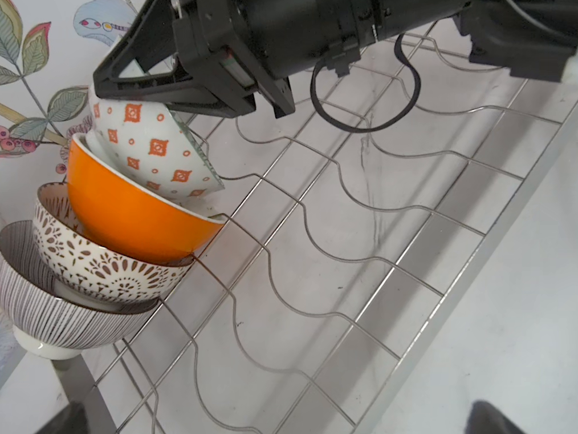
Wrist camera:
Sliding the orange bowl located at (130,220) over to the striped bowl located at (58,326) would move it in the image in this vertical direction: down.
The gripper is, relative to the orange bowl located at (130,220) in this image, on the right.
The correct sideways move for the gripper to line up with the striped bowl located at (58,326) is to the left.
For the brown-flowered bowl located at (100,272) to line up with the gripper, a person would need to move it in this view to the right.
